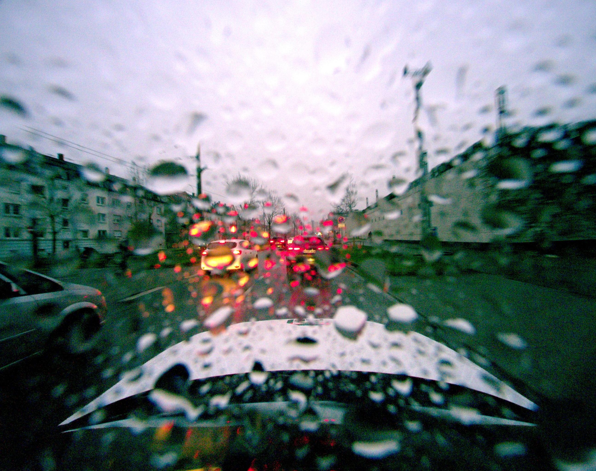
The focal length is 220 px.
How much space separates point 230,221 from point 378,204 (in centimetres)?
3232

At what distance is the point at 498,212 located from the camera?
12463 mm

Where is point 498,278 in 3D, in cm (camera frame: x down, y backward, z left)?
(118, -599, -528)

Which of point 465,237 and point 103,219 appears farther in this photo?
point 103,219

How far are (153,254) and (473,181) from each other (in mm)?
30710

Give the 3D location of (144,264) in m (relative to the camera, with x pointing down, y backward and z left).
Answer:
(1.83, -13.83, 9.81)

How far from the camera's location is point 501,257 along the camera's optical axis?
31.4 feet

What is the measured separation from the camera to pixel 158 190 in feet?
85.3

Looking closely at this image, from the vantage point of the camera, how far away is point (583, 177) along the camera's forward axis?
11814 millimetres

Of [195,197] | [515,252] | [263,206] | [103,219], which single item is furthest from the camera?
[103,219]

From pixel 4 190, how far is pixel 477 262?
163ft

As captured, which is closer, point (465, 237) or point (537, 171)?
point (537, 171)

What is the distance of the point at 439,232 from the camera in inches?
730

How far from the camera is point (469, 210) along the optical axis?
14817 mm

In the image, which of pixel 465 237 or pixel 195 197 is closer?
pixel 465 237

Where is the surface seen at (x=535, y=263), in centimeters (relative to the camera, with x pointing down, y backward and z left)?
(100, -773, -808)

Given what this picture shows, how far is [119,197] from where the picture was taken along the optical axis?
149ft

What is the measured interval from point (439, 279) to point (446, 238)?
1343 cm

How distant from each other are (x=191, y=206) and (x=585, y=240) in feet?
80.5

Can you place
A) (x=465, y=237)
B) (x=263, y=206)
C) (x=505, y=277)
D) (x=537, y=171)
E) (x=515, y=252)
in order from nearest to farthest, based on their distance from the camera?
(x=505, y=277) < (x=515, y=252) < (x=537, y=171) < (x=465, y=237) < (x=263, y=206)

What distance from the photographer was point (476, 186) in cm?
1414

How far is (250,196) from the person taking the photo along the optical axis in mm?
25124

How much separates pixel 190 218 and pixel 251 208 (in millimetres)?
9552
